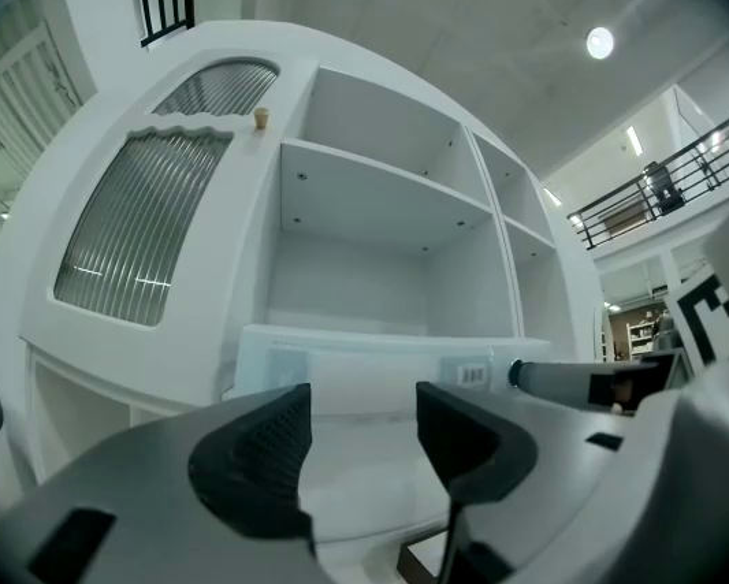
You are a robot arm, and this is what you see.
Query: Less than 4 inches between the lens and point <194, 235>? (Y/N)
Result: N
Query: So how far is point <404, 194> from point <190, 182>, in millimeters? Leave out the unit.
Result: 312
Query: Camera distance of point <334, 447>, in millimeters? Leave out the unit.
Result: 383
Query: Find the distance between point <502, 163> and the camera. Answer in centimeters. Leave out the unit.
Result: 52.3
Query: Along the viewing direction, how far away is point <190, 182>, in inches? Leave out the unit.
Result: 6.8
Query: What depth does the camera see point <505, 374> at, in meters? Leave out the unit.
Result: 0.138
